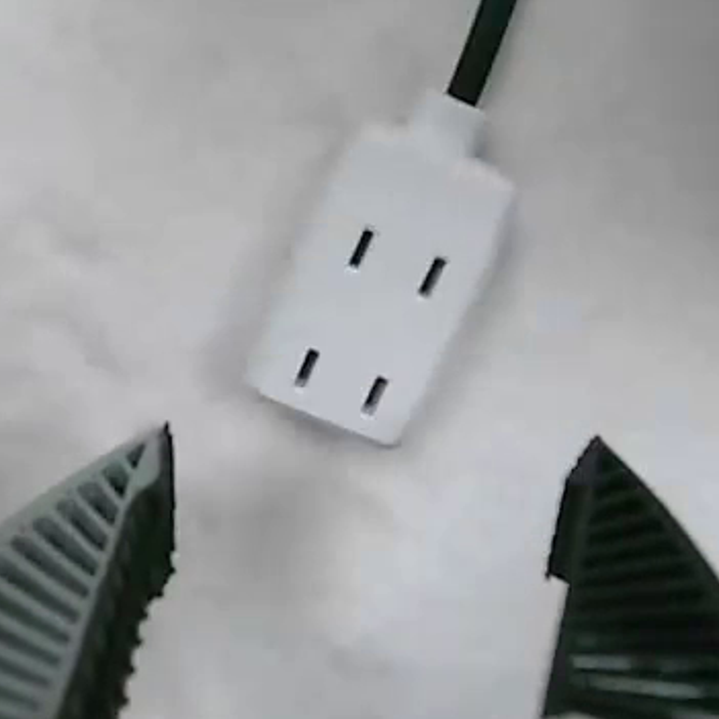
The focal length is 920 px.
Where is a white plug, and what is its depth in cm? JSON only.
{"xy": [396, 252], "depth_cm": 15.3}
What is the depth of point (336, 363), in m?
0.159
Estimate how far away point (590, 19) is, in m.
0.148
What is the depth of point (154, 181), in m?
0.164
